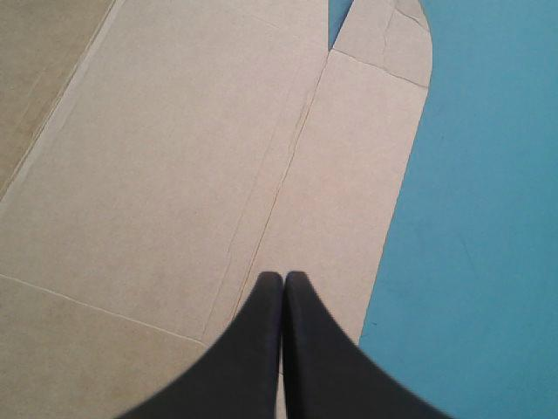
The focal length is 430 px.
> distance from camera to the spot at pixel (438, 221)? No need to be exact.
I'd say 37 centimeters.
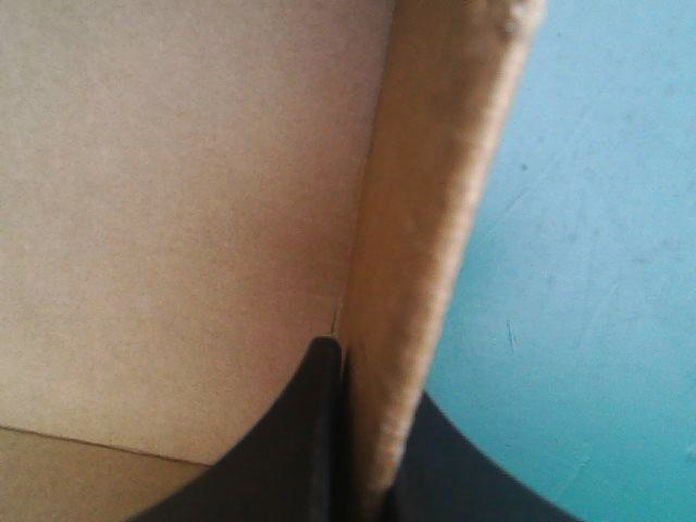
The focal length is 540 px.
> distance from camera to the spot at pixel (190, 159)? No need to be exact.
I'd say 16 centimeters.
